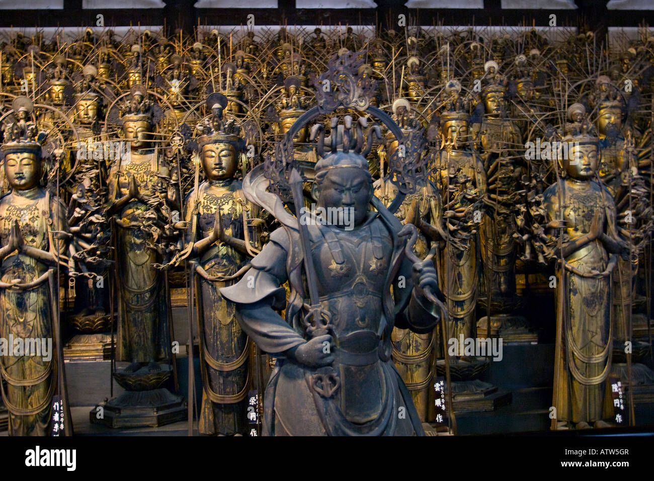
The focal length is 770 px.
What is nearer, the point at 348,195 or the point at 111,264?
the point at 348,195

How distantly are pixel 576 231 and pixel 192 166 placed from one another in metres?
2.95

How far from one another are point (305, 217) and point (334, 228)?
15cm

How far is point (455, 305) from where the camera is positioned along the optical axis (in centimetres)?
631

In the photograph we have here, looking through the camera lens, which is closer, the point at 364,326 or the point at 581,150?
the point at 364,326

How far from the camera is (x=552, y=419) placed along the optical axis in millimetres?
5730

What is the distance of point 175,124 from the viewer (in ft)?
21.3

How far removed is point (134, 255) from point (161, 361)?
89cm

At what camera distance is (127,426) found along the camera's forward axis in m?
5.84

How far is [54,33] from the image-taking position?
10.0 m

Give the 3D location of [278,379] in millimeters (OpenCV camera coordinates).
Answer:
(-224, 643, 3578)

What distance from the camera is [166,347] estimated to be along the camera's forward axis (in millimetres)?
6348

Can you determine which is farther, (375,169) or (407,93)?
(407,93)

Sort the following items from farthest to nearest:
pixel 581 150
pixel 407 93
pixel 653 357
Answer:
pixel 407 93, pixel 653 357, pixel 581 150

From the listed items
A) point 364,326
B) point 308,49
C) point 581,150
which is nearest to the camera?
point 364,326

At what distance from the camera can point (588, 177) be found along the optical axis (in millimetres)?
5688

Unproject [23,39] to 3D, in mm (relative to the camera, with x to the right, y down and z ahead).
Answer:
(-3710, -2450, 9461)

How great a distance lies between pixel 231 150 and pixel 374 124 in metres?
2.07

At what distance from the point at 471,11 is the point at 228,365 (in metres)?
6.63

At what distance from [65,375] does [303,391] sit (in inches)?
110

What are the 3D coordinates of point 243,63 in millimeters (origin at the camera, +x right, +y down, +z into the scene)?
(-930, -1968, 8594)

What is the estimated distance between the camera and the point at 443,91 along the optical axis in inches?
262

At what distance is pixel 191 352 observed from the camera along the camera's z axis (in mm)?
5270
